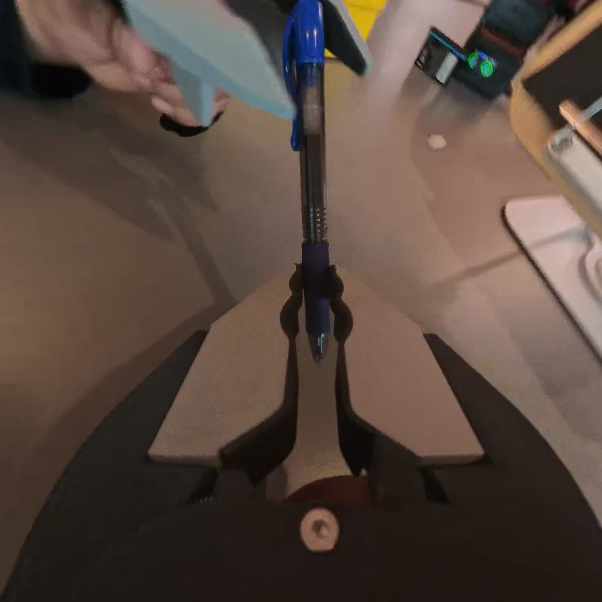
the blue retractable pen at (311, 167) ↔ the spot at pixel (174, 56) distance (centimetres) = 6.0
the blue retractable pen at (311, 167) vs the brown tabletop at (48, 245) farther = brown tabletop
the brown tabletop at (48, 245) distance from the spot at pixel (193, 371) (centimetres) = 16.1
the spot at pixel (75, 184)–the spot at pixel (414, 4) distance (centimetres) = 57.2
